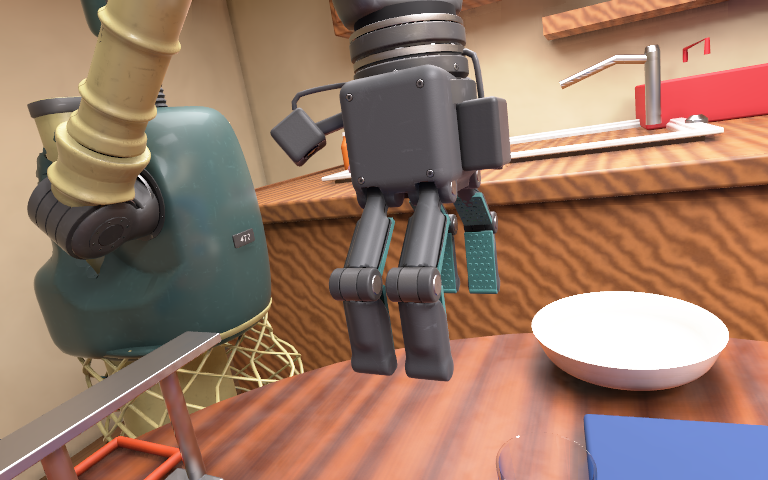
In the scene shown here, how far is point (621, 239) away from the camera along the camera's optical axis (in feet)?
3.224

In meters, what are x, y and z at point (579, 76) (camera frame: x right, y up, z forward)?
(0.647, 0.541, 1.500)

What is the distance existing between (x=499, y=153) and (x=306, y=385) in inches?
20.11

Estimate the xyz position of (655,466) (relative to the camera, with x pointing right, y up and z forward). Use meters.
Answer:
(0.226, -0.189, 0.378)

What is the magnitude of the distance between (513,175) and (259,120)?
87.39 inches

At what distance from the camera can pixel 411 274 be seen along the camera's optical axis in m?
0.200

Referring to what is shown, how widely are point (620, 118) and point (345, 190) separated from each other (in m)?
1.488

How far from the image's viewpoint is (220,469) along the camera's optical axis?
498mm

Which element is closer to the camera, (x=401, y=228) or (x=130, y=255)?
(x=130, y=255)

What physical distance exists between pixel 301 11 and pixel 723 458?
274.9cm

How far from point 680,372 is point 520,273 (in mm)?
638

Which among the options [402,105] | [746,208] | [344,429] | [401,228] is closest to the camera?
[402,105]

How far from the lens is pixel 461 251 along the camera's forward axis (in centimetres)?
113.9

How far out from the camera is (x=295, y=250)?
1351 mm

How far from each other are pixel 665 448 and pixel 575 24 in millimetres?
1901

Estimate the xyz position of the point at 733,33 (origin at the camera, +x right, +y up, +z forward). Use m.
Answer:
(1.423, 0.841, 1.845)

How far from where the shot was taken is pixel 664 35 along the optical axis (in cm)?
193.7

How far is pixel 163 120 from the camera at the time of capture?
0.846 m

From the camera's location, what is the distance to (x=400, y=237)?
1.198 meters

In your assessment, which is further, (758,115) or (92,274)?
(758,115)

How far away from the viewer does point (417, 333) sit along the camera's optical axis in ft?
0.679

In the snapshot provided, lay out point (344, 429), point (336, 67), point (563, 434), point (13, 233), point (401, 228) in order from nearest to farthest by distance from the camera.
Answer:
point (563, 434), point (344, 429), point (401, 228), point (13, 233), point (336, 67)

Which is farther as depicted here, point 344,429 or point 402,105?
point 344,429
